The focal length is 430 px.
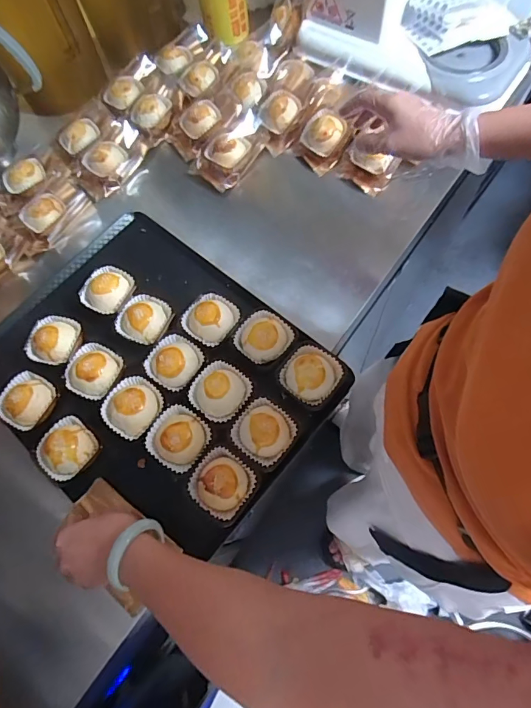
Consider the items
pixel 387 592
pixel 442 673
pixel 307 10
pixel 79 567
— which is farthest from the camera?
pixel 387 592

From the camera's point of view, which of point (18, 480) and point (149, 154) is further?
point (18, 480)

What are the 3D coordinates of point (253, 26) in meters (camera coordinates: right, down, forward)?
(-0.026, -0.679, 0.862)

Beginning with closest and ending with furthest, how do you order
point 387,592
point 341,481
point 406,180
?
point 406,180
point 387,592
point 341,481

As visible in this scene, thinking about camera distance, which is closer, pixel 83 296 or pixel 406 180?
pixel 83 296

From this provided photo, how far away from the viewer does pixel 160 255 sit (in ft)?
2.161

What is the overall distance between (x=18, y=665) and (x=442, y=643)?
30.72 inches

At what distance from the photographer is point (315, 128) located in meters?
0.679

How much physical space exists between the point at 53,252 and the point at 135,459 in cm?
39.5

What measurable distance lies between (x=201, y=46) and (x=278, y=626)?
0.973 meters

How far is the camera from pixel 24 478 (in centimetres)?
86.7

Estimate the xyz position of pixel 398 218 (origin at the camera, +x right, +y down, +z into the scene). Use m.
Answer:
(0.208, -0.214, 0.667)

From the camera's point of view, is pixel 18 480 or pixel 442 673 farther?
pixel 18 480

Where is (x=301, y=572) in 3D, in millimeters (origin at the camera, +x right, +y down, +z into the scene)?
(100, 614, 1238)

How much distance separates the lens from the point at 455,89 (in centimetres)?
69.9

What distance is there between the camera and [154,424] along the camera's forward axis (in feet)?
1.752

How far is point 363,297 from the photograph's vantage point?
0.628m

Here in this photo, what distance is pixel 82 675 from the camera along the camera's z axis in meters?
0.728

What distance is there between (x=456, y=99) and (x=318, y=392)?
22.18 inches

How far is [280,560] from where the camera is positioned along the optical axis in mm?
1243

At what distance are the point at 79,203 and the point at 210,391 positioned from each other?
1.403ft

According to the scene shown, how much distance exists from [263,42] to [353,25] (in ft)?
0.549

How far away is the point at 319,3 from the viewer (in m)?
0.747
